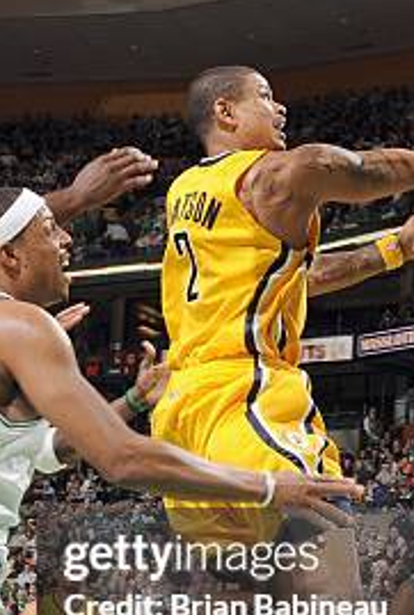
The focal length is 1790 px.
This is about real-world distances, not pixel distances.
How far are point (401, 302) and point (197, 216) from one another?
24.0m

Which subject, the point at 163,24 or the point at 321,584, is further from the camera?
the point at 163,24

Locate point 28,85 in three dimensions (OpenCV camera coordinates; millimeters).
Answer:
(-3191, -3967, 31972)

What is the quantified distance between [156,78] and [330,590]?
24723 millimetres

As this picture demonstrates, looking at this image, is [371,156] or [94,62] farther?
[94,62]

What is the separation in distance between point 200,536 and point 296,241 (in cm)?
106

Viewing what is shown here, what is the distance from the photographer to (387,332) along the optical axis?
27387 millimetres

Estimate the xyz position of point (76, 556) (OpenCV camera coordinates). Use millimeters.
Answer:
(-1304, 2495, 17824)

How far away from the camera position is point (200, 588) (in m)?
15.1

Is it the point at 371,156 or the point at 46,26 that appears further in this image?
the point at 46,26

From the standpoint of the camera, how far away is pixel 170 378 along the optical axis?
5703mm

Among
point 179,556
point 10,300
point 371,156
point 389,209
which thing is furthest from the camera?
point 389,209

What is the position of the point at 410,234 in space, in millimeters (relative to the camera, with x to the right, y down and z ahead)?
(732, -263, 6480)

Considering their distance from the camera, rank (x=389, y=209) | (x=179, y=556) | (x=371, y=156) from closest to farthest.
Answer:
(x=371, y=156) < (x=179, y=556) < (x=389, y=209)

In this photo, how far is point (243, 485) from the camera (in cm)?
385

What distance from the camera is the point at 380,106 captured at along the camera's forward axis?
29323 mm

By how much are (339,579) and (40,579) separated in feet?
32.9

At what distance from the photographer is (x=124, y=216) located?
30.5 m

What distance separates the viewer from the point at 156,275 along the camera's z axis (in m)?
29.4

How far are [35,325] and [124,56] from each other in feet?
87.3

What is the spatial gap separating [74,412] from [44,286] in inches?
20.9

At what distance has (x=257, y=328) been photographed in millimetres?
5584

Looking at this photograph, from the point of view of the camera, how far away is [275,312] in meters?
5.61
